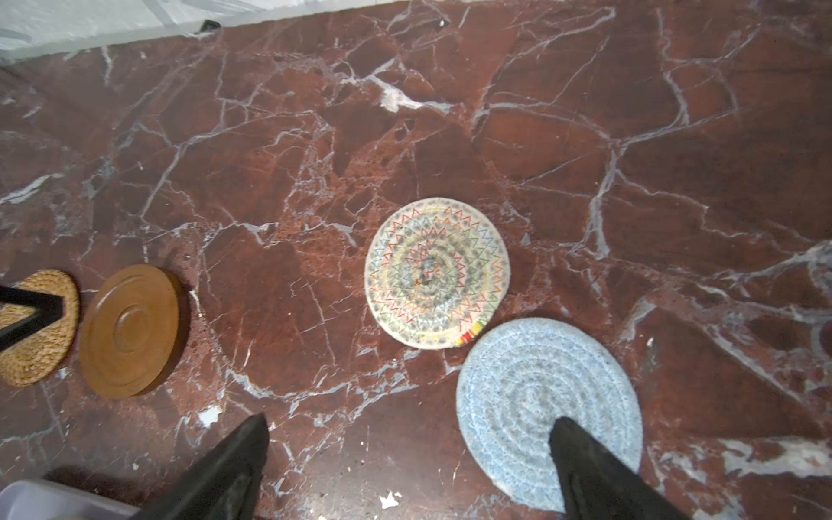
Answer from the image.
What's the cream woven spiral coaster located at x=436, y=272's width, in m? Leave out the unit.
0.104
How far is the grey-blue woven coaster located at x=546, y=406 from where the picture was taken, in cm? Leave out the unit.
18.4
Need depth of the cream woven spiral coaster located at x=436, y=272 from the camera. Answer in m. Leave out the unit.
0.217
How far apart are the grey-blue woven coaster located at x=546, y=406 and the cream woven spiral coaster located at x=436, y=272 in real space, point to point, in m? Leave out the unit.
0.107
